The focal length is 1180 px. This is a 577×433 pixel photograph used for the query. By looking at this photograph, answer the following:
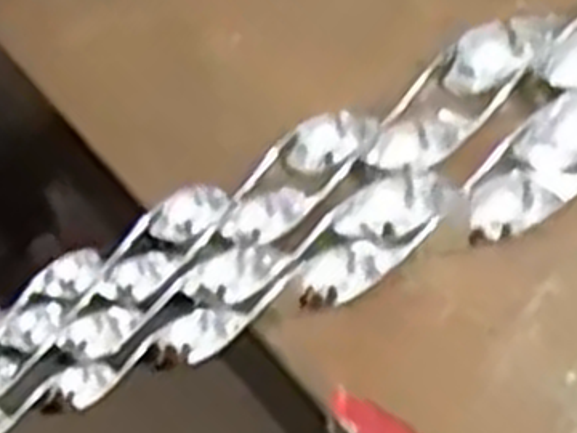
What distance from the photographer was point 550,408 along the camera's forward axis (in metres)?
0.365

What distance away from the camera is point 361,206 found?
387mm

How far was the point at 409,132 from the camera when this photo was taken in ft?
1.325

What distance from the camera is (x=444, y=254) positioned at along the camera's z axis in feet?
1.285

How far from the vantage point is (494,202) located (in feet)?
1.253

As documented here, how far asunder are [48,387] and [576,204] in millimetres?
185

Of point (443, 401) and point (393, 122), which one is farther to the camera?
point (393, 122)

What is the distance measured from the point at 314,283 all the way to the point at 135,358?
0.199ft

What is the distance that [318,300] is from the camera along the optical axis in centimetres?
37.6

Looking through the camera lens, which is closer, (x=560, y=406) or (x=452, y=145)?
(x=560, y=406)

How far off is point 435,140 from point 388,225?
4.1 cm

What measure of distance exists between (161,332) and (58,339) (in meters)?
0.033

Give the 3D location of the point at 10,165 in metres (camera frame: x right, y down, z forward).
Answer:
(-0.235, -0.042, 1.016)

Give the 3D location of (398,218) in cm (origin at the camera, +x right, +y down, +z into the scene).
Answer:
(3.6, 0.1, 38.4)

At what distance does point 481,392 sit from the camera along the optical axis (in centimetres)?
36.9

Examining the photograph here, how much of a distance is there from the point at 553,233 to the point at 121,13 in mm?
183

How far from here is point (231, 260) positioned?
15.18 inches

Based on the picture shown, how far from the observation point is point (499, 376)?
0.372 metres

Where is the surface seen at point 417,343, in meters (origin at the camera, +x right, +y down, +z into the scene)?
(0.042, 0.041, 0.379)

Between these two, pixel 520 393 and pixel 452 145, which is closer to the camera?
pixel 520 393

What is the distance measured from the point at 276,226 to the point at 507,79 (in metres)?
0.098
